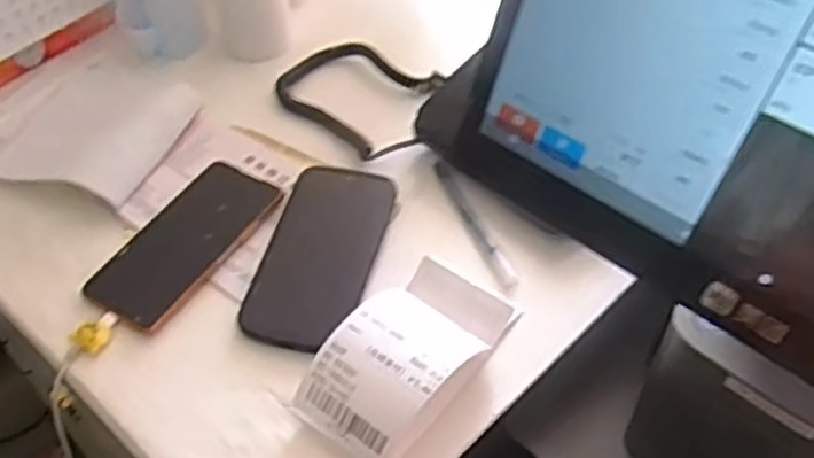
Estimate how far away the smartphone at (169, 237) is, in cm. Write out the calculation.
Edges: (113, 313), (251, 175)
Physical size across the view: about 15.3 cm
Size in the image = sqrt((251 - 113)^2 + (313 - 175)^2) = 195 px
Focal length: about 810 px
Depth = focal length * physical size / size in the image = 810 * 15.3 / 195 = 63.6 cm
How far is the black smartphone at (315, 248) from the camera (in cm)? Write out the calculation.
Edges: (358, 171), (281, 348)
Physical size across the view: about 14.5 cm
Size in the image = sqrt((358 - 281)^2 + (348 - 171)^2) = 193 px
Depth = focal length * physical size / size in the image = 810 * 14.5 / 193 = 60.9 cm
